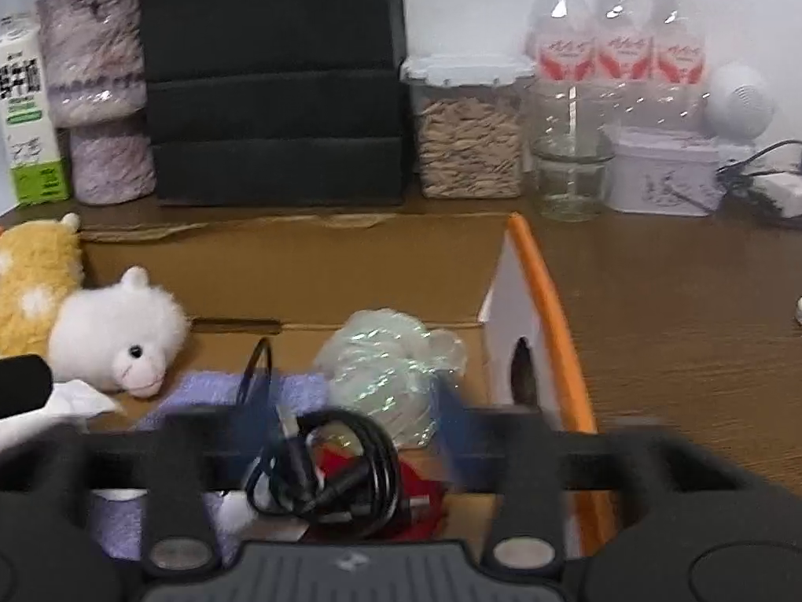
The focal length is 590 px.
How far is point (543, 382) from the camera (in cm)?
20.1
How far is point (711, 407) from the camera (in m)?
0.246
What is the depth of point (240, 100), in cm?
53.4
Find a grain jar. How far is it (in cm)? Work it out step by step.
Location: (465, 99)
Endpoints: (415, 126), (521, 126)
Span in pixels = 521 - 415 = 106 px
True span ≈ 9.6 cm
Distance from the camera = focal length · true span / span in pixels = 590 · 9.6 / 106 = 53.4 cm
